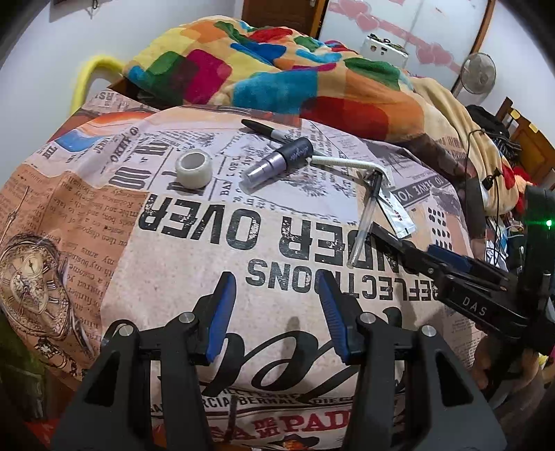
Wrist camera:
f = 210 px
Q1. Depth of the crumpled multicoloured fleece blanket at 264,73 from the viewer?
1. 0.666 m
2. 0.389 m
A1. 2

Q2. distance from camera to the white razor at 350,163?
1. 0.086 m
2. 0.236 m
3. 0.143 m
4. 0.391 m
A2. 2

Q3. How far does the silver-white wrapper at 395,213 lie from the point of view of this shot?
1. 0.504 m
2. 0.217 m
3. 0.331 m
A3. 2

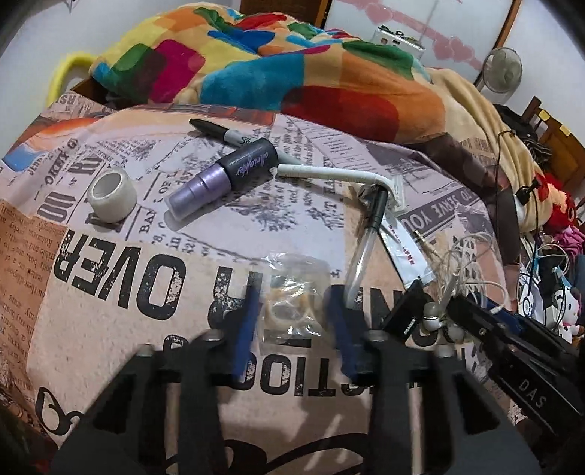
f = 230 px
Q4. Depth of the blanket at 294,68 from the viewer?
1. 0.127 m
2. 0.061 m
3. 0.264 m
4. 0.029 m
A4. 3

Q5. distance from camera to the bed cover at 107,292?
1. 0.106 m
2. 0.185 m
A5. 1

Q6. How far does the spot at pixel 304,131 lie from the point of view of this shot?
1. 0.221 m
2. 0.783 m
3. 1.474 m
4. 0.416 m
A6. 1

